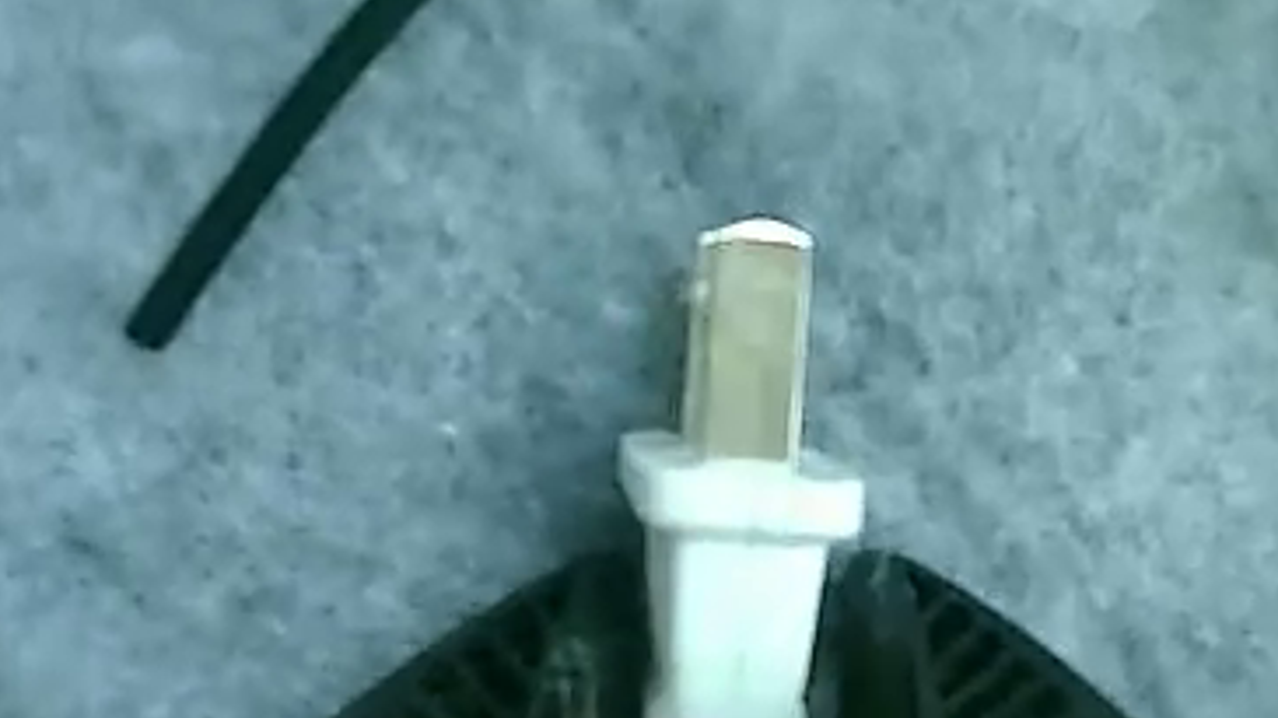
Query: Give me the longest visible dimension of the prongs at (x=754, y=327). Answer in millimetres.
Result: It comes to about 16 millimetres.
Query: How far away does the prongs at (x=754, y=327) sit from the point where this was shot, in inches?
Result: About 4.2 inches.
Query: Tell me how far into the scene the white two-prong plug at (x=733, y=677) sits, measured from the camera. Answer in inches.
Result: 4.2 inches.
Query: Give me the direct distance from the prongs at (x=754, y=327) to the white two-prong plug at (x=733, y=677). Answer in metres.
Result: Approximately 0.024 metres.
